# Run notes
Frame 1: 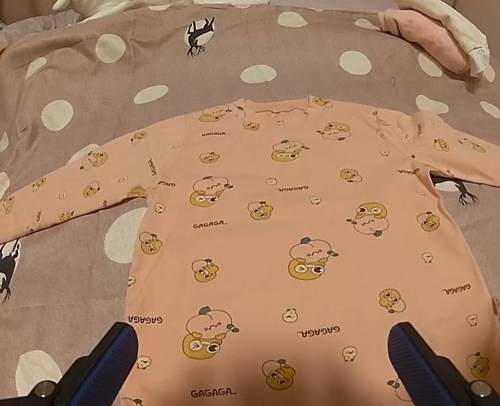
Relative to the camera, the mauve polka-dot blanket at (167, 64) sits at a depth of 21.7 in.
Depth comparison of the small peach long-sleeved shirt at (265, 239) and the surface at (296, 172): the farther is the surface at (296, 172).
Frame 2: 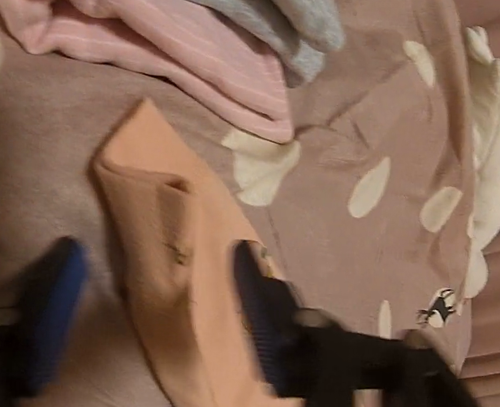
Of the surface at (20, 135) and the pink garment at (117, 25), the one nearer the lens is the surface at (20, 135).
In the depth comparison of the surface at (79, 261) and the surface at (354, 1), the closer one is the surface at (79, 261).
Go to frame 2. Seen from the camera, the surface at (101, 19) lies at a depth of 4.5 in.
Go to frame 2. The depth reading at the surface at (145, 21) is 4.6 in.
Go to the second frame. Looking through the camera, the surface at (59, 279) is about 3.2 in away.
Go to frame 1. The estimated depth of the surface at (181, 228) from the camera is 11.9 in.
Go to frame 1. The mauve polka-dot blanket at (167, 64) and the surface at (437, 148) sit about 20.1 in from each other.
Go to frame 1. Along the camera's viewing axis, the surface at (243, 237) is 11.4 in out.
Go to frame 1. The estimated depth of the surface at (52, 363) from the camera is 8.1 in.
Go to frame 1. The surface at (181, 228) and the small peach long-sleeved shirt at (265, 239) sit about 3.5 in from each other.
